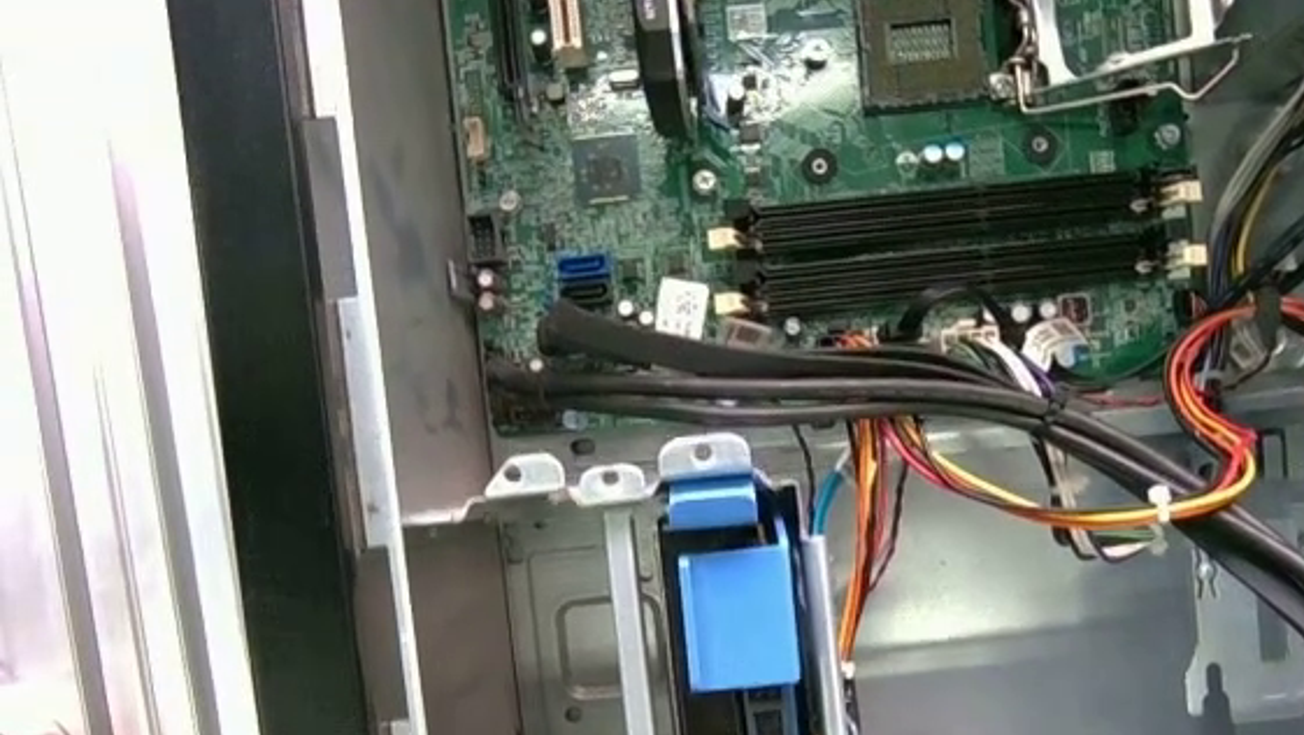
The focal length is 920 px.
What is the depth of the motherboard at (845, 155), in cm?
31.1
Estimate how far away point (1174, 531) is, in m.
0.334
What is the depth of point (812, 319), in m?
0.310
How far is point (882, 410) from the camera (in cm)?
25.0
